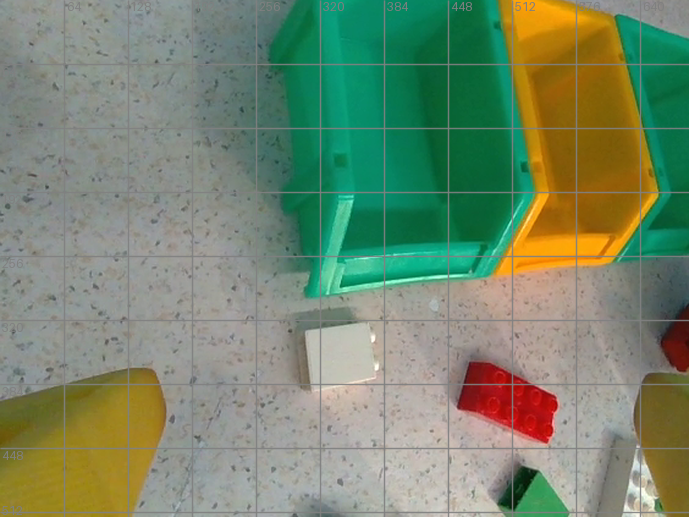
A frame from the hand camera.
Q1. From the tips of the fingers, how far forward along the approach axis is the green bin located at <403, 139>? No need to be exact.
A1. Approximately 248 millimeters

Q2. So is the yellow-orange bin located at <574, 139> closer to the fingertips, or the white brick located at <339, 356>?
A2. The white brick

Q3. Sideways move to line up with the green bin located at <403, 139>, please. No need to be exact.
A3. Right by 3 millimeters

